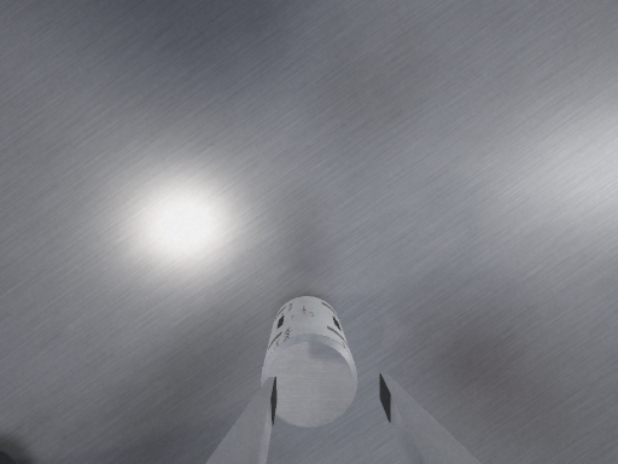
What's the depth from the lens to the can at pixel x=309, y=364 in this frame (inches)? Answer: 8.6 inches
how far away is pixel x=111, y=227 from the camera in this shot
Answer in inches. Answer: 12.4 inches
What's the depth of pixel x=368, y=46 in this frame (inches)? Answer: 12.3 inches
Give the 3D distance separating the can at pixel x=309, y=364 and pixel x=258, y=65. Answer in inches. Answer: 11.6 inches
